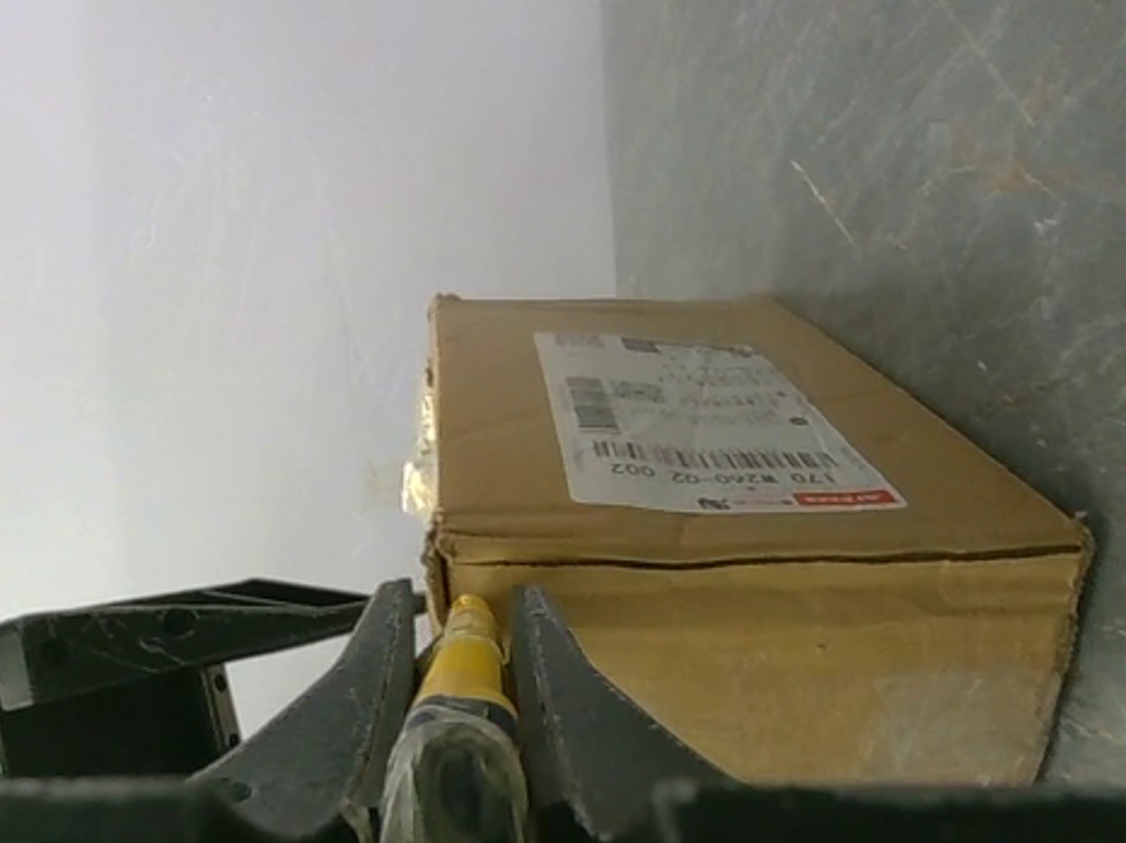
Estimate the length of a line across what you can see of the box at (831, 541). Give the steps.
Actual span ≈ 13.7 cm
Edges: (428, 538), (1087, 543)
Apparent span = √((1087 − 428)² + (543 − 538)²) = 659 px
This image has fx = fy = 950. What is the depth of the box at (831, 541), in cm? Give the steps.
Depth = focal length × actual span ÷ apparent span = 950 × 13.7 ÷ 659 = 19.7 cm
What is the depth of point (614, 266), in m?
0.696
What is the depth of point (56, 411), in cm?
75.2
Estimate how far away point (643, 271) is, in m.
0.597
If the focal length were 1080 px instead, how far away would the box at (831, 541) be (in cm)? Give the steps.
Depth = focal length × actual span ÷ apparent span = 1080 × 13.7 ÷ 659 = 22.5 cm
